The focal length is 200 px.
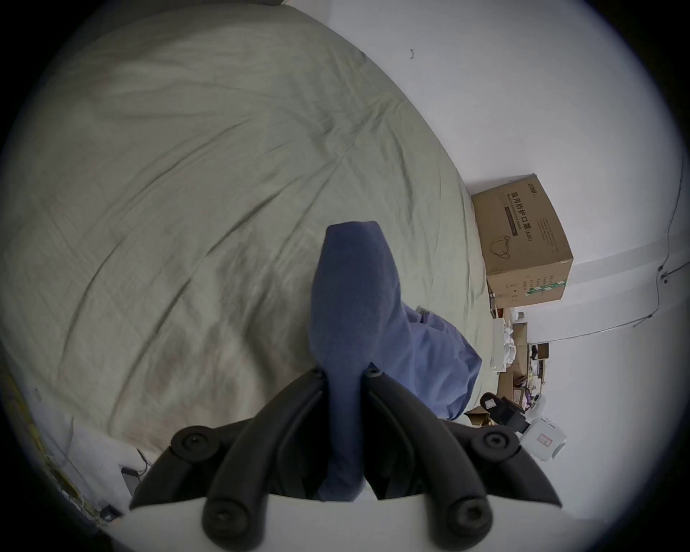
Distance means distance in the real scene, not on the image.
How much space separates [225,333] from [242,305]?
23 millimetres

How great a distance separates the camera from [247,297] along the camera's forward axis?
13.6cm

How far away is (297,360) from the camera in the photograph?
15.3 centimetres

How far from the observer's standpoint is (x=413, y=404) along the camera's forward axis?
61 mm

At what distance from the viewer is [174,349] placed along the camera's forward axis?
94 millimetres

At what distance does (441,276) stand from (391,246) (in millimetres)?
179

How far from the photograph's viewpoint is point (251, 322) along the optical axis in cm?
13.4

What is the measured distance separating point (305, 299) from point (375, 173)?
228mm

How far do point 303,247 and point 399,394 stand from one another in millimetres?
143

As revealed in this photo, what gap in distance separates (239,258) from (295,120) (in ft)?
0.612

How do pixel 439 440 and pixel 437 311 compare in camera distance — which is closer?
pixel 439 440

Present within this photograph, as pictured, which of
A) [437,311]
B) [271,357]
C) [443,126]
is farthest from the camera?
[443,126]

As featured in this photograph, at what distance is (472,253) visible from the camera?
67.2 centimetres

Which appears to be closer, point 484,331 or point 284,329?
point 284,329

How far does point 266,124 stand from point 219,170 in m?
0.085

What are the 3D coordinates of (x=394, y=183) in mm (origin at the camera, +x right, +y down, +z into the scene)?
(83, -160, 321)

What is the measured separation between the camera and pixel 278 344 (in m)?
0.145

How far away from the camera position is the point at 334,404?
0.253 feet

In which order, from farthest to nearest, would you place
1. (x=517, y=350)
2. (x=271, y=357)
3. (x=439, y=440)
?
(x=517, y=350) > (x=271, y=357) > (x=439, y=440)

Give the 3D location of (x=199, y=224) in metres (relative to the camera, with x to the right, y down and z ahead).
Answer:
(-0.102, -0.037, 0.118)

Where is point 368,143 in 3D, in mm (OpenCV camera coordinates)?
(39, -223, 295)

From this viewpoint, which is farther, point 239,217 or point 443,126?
point 443,126

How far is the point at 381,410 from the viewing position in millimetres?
63
